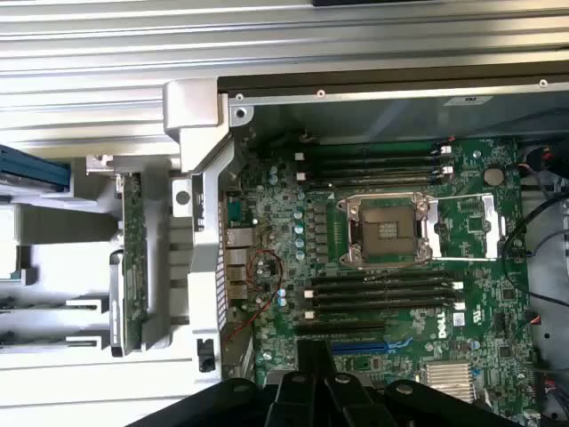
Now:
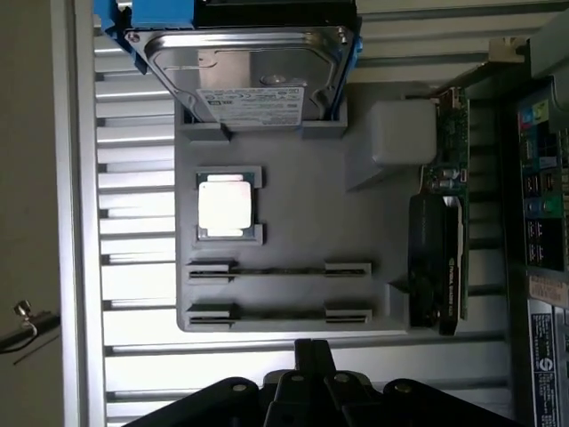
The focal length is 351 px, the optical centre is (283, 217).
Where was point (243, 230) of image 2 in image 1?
[11, 274]
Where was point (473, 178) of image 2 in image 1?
hidden
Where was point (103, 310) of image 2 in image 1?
out of view
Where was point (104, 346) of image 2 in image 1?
out of view
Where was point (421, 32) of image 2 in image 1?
hidden
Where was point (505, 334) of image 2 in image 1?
hidden
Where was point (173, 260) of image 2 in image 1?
out of view
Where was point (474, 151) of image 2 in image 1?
hidden
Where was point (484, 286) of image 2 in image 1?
hidden
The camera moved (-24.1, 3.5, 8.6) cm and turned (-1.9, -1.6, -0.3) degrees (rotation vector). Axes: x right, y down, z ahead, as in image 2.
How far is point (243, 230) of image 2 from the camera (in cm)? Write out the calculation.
Same point in image 1: (11, 274)
Lens distortion: small
With the camera's turn undone = (11, 274) rotated by (1.9, 1.6, 0.3) degrees = (27, 260)
Parallax in x = 27 − 243 = -216 px
Pixels from centre = 27 − 283 = -256 px
Depth = (focal length × move right − pixels from centre × move ahead) ÷ parallax = (351 × (-24.1) − (-256) × 8.6) ÷ (-216) = (-8459.1 − (-2201.6)) ÷ (-216) = -6257.5 ÷ (-216) = 29.0 cm
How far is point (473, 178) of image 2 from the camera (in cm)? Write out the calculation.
Same point in image 1: hidden, so can't triangulate
Estimated depth ≈ 29.9 cm
